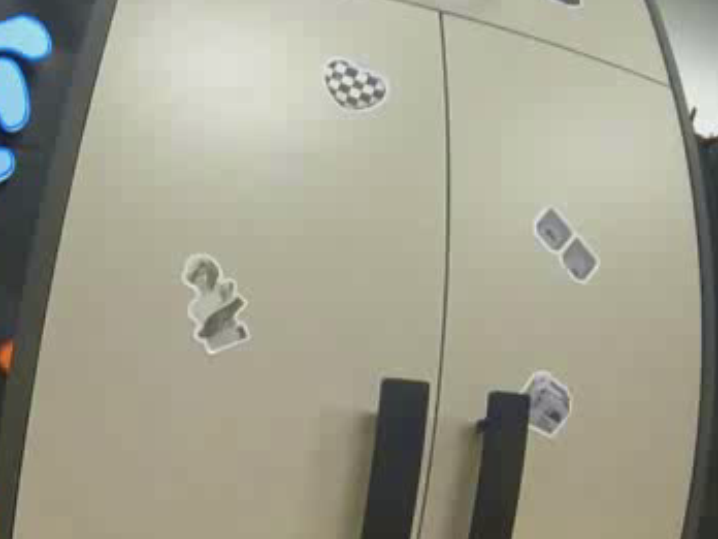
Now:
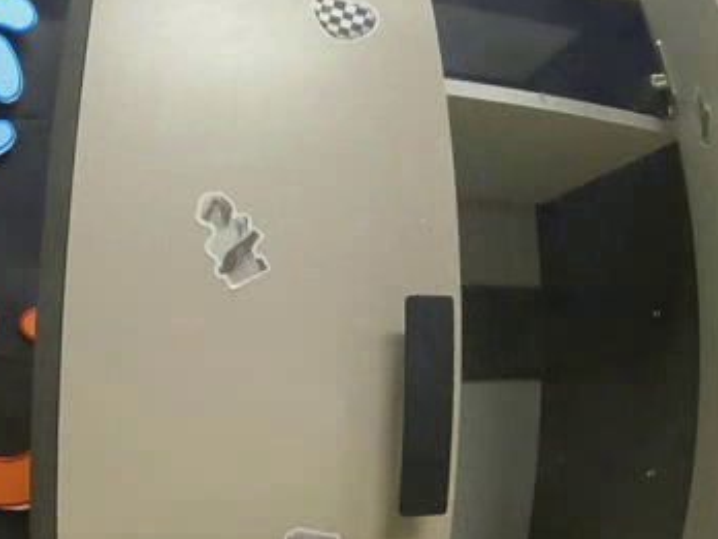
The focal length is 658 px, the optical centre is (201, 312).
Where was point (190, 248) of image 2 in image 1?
[172, 308]
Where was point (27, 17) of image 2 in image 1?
[42, 46]
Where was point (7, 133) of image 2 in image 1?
[6, 162]
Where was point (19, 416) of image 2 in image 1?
out of view
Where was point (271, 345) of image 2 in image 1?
[240, 414]
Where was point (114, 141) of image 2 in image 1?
[109, 193]
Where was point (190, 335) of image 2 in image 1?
[161, 396]
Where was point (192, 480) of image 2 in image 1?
out of view
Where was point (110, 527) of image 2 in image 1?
out of view
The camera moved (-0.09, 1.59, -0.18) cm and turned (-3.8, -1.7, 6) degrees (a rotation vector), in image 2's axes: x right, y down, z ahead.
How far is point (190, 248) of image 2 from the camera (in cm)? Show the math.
Match in image 1: (172, 308)
Lens distortion: too large to triangulate
Depth by eye ≈ 37.3 cm
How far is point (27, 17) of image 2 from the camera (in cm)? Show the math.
Match in image 1: (42, 46)
Lens distortion: too large to triangulate
Depth by eye ≈ 87.6 cm
